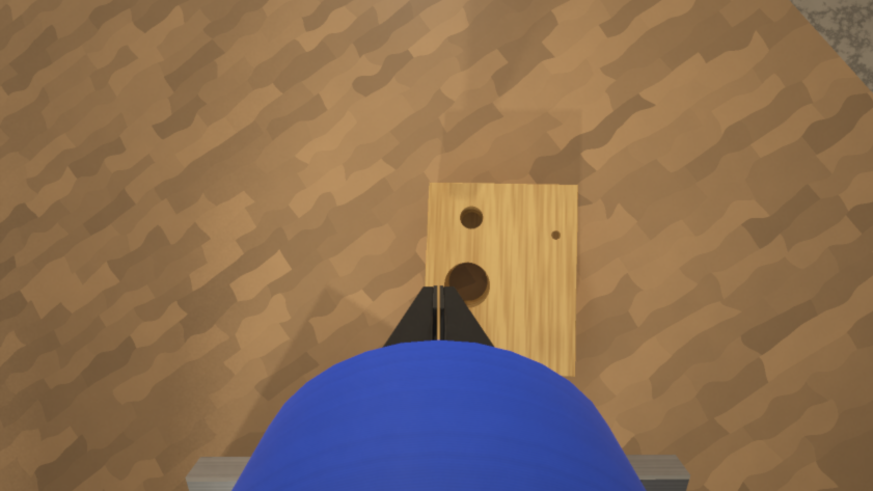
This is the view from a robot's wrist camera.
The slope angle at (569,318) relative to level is 1°.
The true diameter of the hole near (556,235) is 0.5 cm.
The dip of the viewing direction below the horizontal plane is 83°.
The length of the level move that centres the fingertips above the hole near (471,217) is 4.8 cm.
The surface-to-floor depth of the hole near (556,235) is 0.4 cm.
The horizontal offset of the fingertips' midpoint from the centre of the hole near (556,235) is 7.3 cm.
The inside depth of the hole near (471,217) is 2.6 cm.
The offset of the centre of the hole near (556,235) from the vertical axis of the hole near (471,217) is 5.0 cm.
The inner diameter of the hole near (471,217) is 1.4 cm.
